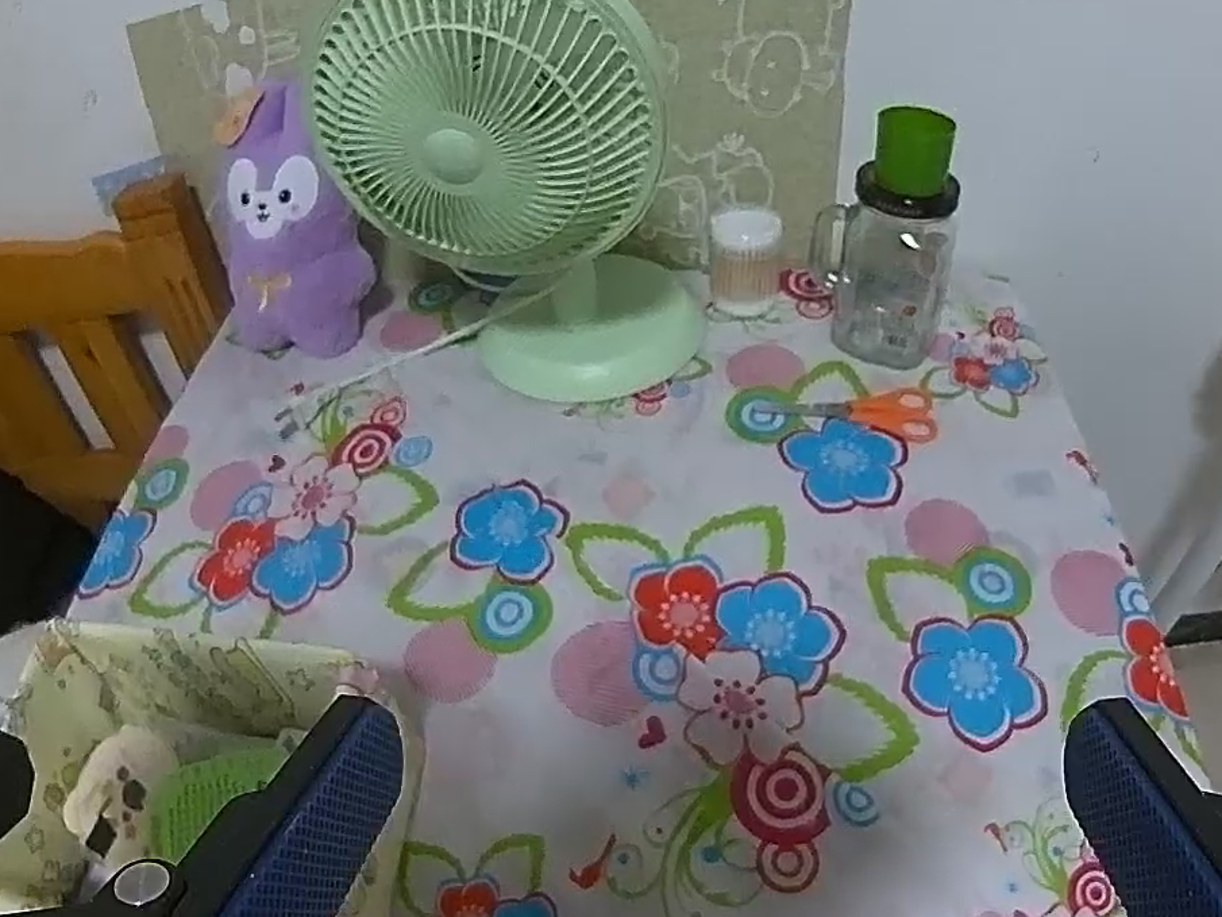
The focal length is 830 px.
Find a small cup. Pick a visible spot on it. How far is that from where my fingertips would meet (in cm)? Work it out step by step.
Where the fingertips would meet: pixel (736, 703), depth ≈ 12.9 cm
Small cup: pixel (740, 234), depth ≈ 61.0 cm
Forward = object depth − fingertip depth = 61.0 − 12.9 = 48.1 cm
Right of the fingertips ≈ 0.7 cm
Down from the fingertips ≈ -21.7 cm
Straight-line distance = √(forward² + right² + down²) = √(48.1² + 0.7² + (-21.7)²) = 52.8 cm
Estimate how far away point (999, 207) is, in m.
0.675
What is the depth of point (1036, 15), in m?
0.548
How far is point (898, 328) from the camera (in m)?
0.579
